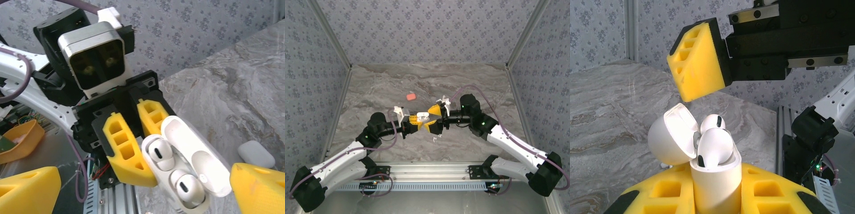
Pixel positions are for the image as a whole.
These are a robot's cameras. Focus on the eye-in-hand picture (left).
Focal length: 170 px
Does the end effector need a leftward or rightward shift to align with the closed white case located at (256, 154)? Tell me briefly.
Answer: Should be right.
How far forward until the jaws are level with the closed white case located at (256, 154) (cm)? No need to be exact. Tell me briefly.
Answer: Approximately 18 cm.
